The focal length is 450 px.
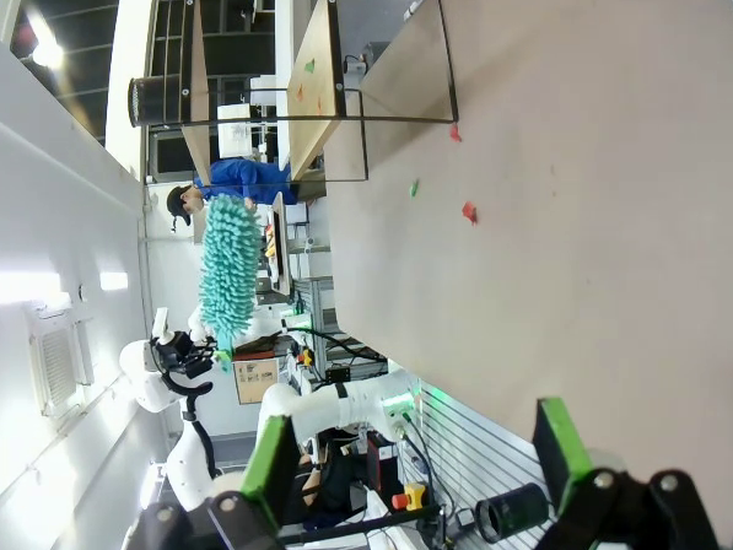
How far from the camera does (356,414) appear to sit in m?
1.138

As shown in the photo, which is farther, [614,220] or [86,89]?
[86,89]

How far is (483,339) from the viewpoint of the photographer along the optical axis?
54.8 centimetres

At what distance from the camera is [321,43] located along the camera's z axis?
496mm

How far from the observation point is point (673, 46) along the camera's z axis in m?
0.227

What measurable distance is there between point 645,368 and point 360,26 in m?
2.853

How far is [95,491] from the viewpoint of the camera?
9.612ft

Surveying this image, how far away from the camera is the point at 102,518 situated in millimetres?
2923

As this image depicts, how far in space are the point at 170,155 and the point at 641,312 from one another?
5.548 meters

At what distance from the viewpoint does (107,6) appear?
397.6 centimetres

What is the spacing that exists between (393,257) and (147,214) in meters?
4.903

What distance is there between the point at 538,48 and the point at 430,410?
0.738 m

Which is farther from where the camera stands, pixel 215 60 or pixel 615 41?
pixel 215 60

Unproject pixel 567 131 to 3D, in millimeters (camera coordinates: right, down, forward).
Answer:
(179, -128, 358)

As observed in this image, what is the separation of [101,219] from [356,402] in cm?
393.8

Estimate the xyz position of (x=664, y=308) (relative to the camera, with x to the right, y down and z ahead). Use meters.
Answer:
(0.215, 0.022, 0.272)

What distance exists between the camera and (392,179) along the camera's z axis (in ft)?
2.750

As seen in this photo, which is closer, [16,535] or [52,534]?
[16,535]

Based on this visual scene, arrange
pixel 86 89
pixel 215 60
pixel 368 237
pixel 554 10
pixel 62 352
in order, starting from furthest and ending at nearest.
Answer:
1. pixel 215 60
2. pixel 86 89
3. pixel 62 352
4. pixel 368 237
5. pixel 554 10

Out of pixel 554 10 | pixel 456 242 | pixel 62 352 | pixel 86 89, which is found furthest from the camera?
pixel 86 89

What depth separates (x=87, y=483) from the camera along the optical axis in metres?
2.815

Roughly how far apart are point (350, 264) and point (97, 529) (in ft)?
11.156

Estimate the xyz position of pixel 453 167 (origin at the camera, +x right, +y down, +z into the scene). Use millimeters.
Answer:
(118, -145, 586)
